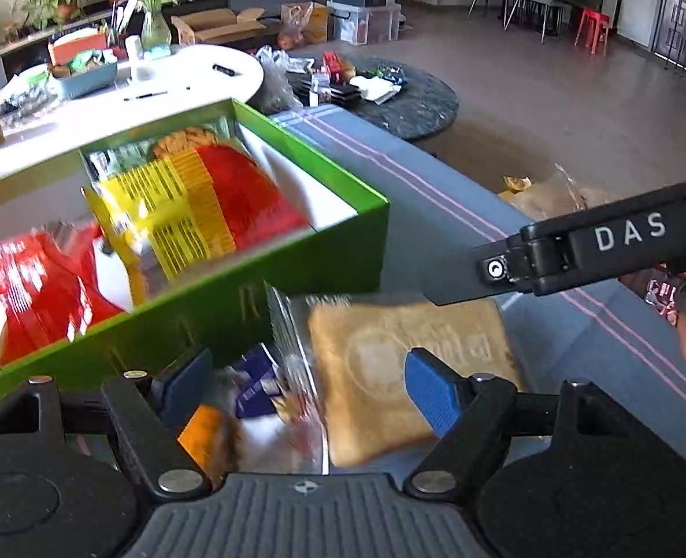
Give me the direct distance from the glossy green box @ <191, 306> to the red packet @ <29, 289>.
3.6 in.

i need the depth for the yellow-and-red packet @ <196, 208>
10.2 in.

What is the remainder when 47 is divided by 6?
The remainder is 5.

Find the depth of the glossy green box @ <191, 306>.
7.3 in.

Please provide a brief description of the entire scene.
A black gripper is positioned over a table covered with a blue cloth, close to a clear-wrapped, bread-like item and an open green box of packaged goods. Another dark arm marked "DAS" extends in from the right. In the background, there are cluttered tables, a cardboard box and a red stool on a smooth floor.

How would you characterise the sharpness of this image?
The image is somewhat soft, with limited fine detail.

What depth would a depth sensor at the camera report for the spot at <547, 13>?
124.6 in.

